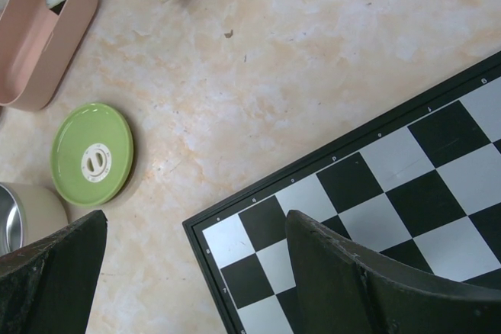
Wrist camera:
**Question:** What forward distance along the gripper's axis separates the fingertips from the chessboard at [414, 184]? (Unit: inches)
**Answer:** Roughly 2.4 in ahead of the tips.

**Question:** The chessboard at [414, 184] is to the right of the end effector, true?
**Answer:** Yes.

